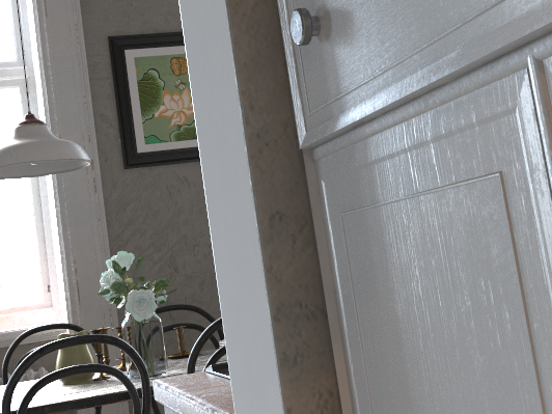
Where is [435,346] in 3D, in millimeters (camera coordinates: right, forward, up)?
(99, 583, -86)

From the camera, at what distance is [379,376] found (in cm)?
68

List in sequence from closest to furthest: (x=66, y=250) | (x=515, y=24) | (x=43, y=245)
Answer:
1. (x=515, y=24)
2. (x=66, y=250)
3. (x=43, y=245)

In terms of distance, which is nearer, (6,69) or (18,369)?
(18,369)

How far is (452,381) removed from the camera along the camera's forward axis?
0.57 metres

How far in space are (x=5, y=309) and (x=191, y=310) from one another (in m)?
0.94

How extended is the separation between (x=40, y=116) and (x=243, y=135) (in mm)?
3681

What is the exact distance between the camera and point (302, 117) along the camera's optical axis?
74cm

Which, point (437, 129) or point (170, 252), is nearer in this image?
point (437, 129)

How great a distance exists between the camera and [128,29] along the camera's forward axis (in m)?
4.19

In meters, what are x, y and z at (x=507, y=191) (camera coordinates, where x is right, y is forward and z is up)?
(0.12, 0.48, 0.01)

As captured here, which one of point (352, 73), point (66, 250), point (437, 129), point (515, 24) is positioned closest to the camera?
point (515, 24)

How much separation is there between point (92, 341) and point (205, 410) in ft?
4.15

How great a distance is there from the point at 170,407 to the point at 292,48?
0.91 meters

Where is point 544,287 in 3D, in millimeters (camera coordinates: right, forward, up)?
(132, 461, -39)

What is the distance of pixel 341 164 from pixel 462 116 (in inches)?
7.4

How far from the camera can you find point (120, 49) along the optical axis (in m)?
4.17

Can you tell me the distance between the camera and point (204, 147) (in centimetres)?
91

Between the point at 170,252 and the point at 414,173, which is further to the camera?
the point at 170,252

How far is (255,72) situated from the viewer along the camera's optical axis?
773 mm

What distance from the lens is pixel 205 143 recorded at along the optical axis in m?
0.90

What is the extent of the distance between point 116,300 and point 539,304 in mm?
2680

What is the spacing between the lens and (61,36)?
407 cm
